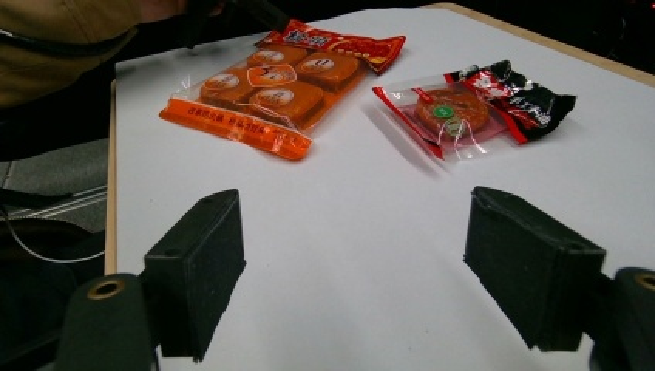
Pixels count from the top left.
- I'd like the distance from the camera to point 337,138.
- approx. 305 mm
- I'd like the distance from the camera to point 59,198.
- approx. 1207 mm
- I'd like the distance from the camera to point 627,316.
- approx. 56 mm
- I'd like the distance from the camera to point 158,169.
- approx. 288 mm
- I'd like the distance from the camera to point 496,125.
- approx. 291 mm
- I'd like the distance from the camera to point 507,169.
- approx. 263 mm
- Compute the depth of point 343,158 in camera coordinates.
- approx. 284 mm
